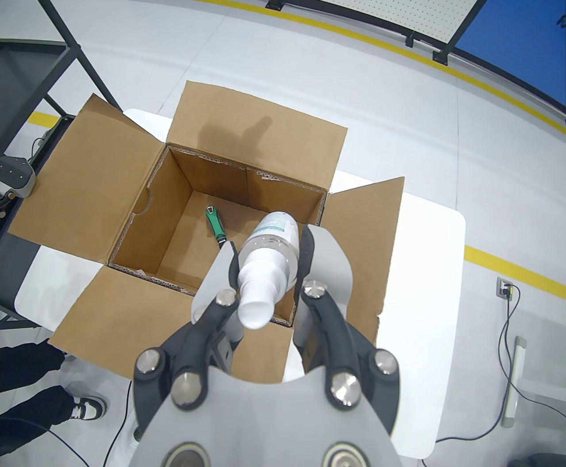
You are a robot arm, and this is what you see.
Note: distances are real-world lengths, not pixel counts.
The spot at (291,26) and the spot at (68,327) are 238.3 centimetres apart.
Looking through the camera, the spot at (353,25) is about 172.8 centimetres away.
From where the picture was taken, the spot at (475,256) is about 121.4 centimetres away.
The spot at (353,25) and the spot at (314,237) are 250.9 centimetres apart.
